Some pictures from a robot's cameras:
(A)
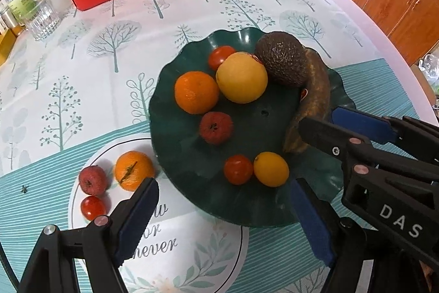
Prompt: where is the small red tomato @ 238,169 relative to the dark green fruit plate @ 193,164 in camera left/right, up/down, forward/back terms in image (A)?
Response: 4.2 cm right, then 0.3 cm down, then 1.3 cm back

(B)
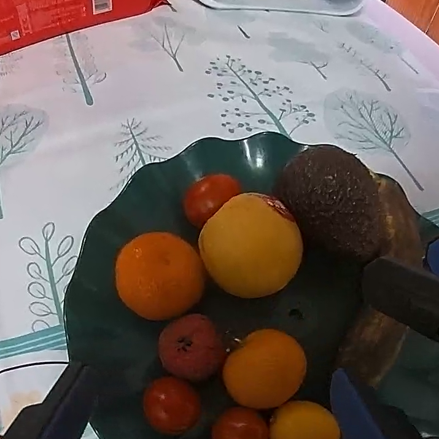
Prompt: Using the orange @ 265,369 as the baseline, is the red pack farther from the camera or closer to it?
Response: farther

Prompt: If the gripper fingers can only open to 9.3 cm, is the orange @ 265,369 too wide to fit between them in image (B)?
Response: no

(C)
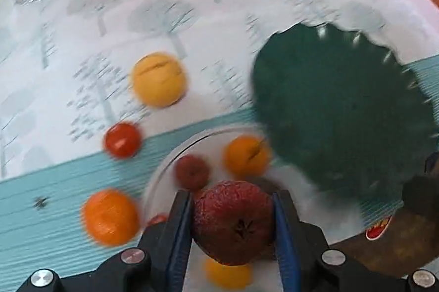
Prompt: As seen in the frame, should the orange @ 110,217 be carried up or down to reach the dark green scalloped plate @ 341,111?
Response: up

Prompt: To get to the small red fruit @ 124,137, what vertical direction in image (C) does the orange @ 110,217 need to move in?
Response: up

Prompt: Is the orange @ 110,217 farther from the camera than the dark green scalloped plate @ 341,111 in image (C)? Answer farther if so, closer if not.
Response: closer

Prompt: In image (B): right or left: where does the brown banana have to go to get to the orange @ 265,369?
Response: left

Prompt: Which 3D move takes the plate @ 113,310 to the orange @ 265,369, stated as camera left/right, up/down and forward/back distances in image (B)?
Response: 7.5 cm right, then 2.3 cm down, then 2.9 cm back

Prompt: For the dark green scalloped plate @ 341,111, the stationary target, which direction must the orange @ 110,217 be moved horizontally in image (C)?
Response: right

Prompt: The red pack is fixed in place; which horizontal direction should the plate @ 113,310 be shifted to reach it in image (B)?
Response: left

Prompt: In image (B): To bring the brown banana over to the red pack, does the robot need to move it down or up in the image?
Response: up

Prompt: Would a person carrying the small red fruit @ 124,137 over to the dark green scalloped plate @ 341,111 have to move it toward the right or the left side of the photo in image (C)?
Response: right

